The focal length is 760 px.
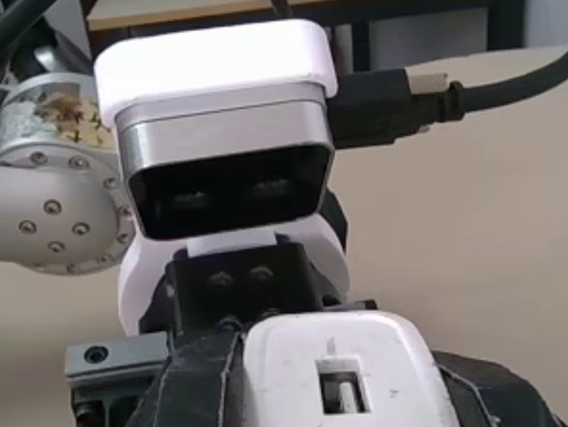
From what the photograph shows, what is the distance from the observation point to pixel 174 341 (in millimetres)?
173

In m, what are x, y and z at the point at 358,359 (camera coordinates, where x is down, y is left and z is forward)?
(0.017, -0.008, 0.085)

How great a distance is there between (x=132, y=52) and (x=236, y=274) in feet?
0.20

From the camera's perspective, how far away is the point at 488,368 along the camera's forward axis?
0.271ft

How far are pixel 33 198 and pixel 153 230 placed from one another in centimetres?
8.9

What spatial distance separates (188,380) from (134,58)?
90mm

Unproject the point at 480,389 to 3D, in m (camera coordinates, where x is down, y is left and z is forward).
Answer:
(0.018, -0.020, 0.076)

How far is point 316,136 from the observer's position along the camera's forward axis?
0.497 feet

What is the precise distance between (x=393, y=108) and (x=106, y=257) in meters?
0.13

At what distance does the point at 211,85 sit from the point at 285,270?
5.8 cm

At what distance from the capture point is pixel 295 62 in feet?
0.50

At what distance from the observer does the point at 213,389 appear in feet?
0.24

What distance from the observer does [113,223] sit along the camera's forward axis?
256 millimetres

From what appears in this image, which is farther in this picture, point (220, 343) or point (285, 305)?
point (285, 305)

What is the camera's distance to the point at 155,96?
0.15 metres

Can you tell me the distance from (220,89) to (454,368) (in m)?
0.08

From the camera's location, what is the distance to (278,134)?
15.0 cm

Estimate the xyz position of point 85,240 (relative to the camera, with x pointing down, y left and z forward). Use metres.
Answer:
(0.009, 0.067, 0.255)

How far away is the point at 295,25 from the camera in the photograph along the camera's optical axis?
0.16m
